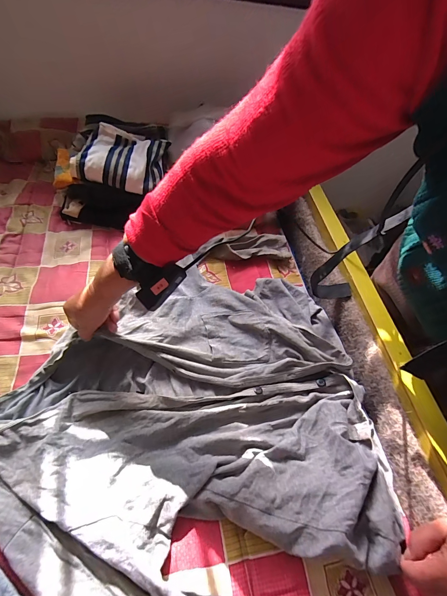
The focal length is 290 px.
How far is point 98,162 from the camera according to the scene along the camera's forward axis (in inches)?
23.72

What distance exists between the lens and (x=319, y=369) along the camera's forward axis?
0.508m

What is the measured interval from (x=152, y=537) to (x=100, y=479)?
0.096 meters

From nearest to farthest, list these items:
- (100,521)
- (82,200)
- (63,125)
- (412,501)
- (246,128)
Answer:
(246,128), (100,521), (412,501), (82,200), (63,125)

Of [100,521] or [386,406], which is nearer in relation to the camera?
[100,521]

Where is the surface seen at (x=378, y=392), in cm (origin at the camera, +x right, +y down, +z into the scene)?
(23.6, 14.5, 47.0)

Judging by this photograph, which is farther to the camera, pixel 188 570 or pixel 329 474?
pixel 329 474

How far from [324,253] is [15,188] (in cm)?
76.0

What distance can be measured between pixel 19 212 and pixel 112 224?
0.749 feet

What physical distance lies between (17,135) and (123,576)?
967 mm

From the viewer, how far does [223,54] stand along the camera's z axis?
0.791m

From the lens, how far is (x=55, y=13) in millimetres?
659

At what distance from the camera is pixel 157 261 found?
1.184 feet

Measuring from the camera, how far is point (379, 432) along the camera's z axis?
18.05 inches

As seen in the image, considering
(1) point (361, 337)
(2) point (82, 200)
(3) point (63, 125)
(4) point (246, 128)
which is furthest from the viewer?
(3) point (63, 125)

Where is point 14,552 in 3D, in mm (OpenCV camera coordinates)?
(-244, 296, 318)

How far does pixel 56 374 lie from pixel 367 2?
52.9 cm

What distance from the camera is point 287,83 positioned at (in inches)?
8.04

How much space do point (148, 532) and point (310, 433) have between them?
0.262 metres

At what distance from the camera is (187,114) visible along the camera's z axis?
720mm

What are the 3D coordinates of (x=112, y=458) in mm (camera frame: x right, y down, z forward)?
(-156, 222, 389)

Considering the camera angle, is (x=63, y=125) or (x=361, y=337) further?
(x=63, y=125)

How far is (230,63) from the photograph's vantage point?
817 mm
